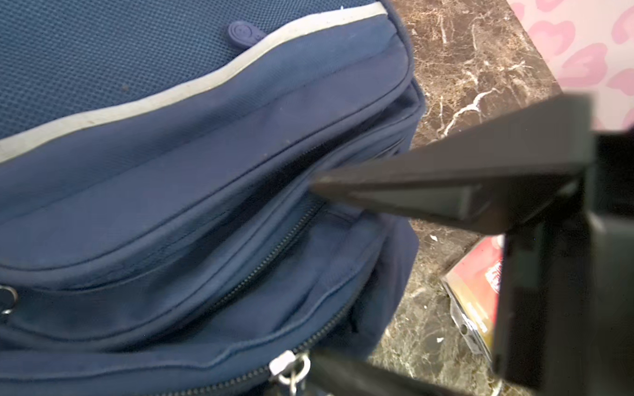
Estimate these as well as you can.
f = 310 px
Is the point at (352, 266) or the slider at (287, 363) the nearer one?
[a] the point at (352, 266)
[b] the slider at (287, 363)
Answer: [b] the slider at (287, 363)
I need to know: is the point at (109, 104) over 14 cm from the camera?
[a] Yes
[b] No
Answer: [b] No
